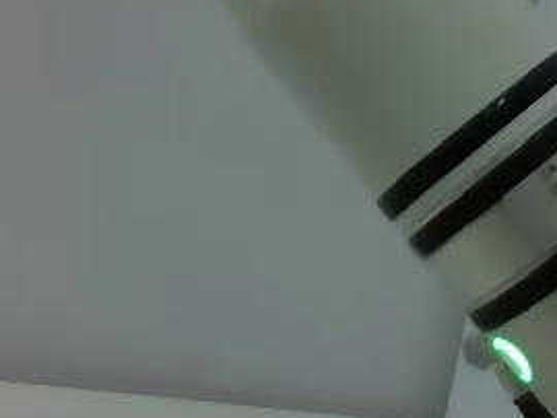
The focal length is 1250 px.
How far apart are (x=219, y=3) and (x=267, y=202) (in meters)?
0.141

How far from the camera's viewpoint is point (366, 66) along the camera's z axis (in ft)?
0.965

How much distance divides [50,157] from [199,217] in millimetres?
109

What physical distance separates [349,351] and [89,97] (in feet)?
0.891

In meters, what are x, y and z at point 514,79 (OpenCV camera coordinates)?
(0.055, -0.030, 0.288)

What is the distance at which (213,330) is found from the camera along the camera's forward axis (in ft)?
2.872

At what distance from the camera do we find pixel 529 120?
0.284 m

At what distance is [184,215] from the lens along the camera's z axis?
849 mm

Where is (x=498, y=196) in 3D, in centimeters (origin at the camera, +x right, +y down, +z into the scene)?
(5.0, -0.3, 28.4)

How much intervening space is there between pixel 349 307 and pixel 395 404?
9.0 cm

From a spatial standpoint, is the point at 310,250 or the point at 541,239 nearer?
the point at 541,239

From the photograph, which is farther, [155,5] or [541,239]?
[155,5]

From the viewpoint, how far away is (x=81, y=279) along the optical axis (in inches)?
32.68

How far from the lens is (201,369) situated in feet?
2.877

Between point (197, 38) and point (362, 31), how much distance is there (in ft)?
1.784

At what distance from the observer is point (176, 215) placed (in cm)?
84.8

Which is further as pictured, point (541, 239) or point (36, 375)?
point (36, 375)

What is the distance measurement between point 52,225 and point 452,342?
32.5 centimetres

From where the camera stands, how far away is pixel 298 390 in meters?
0.911

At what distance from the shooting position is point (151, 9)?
2.666 ft

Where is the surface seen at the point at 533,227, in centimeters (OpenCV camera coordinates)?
(5.8, 0.4, 28.3)
